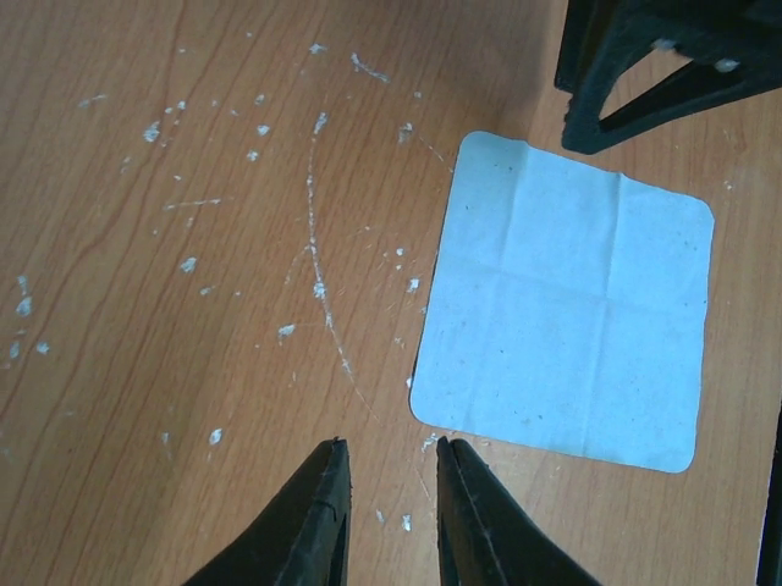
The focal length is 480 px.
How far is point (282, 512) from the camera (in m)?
0.065
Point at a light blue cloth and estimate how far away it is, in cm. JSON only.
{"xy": [563, 341], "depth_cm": 21.6}
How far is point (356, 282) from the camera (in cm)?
20.1
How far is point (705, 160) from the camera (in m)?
0.245
